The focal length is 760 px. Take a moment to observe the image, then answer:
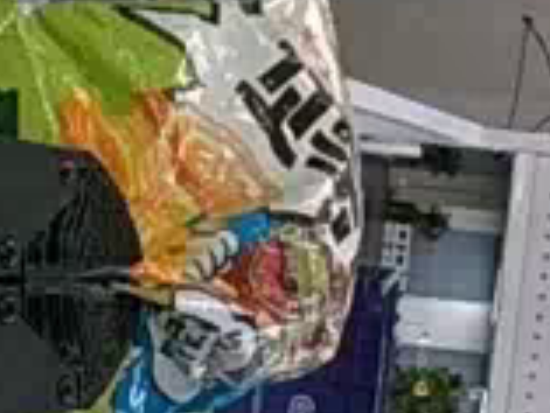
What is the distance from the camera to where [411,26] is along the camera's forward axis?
229.7 centimetres

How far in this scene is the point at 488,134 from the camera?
57.1 cm

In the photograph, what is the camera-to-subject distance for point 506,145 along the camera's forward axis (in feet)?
1.894

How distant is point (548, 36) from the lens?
7.236ft

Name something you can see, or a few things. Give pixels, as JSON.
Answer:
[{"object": "green snack bag", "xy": [246, 162]}]
